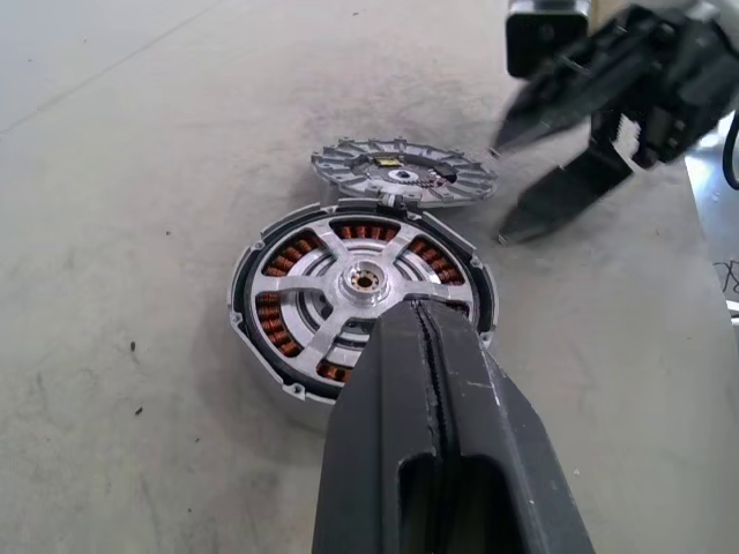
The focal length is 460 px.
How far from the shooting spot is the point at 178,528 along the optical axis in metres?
0.128

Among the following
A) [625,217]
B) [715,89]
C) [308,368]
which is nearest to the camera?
[308,368]

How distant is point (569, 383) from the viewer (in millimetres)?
172

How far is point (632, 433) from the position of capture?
16.1cm

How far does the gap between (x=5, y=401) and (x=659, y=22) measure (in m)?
0.281

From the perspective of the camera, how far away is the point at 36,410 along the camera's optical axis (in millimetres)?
147

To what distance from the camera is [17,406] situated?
0.147 meters

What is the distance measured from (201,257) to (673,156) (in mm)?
209

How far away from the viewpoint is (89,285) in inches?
7.13

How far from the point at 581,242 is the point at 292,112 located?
18.4 centimetres

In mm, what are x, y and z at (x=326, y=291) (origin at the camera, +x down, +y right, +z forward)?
(4, -15, 153)

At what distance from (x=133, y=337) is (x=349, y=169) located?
121mm

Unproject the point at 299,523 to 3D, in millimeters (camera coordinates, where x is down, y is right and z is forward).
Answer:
(71, -21, 132)

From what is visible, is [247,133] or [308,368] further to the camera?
[247,133]

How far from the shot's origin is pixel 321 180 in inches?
9.21

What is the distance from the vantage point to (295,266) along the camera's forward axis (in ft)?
0.543

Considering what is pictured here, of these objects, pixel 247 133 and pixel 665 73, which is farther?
pixel 247 133

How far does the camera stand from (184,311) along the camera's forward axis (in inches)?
6.97

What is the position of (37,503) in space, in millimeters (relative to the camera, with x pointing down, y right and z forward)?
(65, -97, 130)

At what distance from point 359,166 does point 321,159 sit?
0.020 m

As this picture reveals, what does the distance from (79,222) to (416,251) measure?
0.504ft

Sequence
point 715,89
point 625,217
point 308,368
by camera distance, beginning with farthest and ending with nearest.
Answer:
point 625,217, point 715,89, point 308,368

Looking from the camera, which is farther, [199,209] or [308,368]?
[199,209]
